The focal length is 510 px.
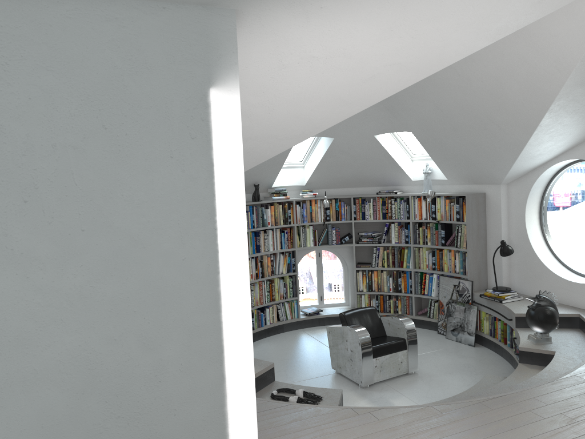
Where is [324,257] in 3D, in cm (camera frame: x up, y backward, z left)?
(-367, -3493, -219)

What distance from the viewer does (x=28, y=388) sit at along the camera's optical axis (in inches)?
90.3

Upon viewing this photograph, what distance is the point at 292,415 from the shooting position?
3.69m

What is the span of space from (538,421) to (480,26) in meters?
2.65

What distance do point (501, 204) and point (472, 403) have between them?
3.75 metres

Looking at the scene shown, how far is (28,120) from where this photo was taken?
7.39 ft

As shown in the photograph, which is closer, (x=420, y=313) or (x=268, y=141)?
(x=268, y=141)

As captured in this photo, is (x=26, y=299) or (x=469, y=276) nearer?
(x=26, y=299)

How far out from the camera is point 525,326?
5.92 metres

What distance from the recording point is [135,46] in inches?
95.3

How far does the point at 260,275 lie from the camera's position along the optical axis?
299 inches

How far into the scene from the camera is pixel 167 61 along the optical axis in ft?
8.15

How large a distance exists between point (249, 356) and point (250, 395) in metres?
0.21

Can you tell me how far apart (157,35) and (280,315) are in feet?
19.5

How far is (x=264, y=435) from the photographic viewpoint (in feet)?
11.2

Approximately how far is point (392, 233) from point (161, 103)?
594cm

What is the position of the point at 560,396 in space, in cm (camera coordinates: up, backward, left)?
(-143, -378, -200)

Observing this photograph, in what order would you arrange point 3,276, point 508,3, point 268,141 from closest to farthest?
point 3,276, point 508,3, point 268,141

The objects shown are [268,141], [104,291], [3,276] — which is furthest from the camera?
[268,141]

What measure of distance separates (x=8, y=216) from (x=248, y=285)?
46.4 inches

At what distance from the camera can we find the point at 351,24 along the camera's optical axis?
292 centimetres

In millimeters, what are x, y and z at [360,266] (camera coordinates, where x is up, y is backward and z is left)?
(-991, -8056, -1077)
